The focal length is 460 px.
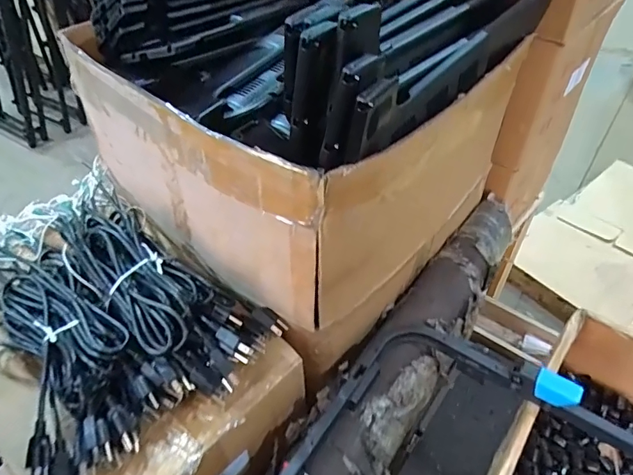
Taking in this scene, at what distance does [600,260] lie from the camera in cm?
176.3

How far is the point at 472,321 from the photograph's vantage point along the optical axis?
767mm

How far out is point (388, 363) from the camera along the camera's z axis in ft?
2.23

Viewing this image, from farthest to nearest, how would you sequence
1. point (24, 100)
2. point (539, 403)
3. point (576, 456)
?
point (24, 100), point (576, 456), point (539, 403)

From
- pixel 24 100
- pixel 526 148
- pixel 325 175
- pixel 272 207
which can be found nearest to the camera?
pixel 325 175

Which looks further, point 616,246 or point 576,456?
point 616,246

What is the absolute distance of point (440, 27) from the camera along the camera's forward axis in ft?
1.77

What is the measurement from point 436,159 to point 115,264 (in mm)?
460

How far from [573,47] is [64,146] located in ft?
8.23

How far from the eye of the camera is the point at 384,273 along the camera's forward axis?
0.68 meters

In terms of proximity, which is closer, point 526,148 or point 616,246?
point 526,148

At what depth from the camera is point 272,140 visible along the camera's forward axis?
1.790 ft

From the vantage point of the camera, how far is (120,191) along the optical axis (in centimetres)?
83.3

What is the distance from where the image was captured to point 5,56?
230.4 centimetres

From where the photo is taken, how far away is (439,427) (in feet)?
2.61

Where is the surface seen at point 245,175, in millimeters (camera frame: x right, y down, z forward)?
(-81, -71, 523)

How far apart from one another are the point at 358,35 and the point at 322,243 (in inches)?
8.81

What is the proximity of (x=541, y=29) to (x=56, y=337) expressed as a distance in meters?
0.84

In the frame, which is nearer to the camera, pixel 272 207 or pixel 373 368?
pixel 272 207

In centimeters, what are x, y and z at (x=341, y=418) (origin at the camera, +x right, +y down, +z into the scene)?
(3.5, 25.0, 63.3)

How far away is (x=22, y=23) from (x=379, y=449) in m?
2.55

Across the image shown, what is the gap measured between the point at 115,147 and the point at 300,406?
49.7 cm

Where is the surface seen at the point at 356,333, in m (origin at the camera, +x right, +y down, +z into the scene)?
(0.065, 0.155, 0.741)
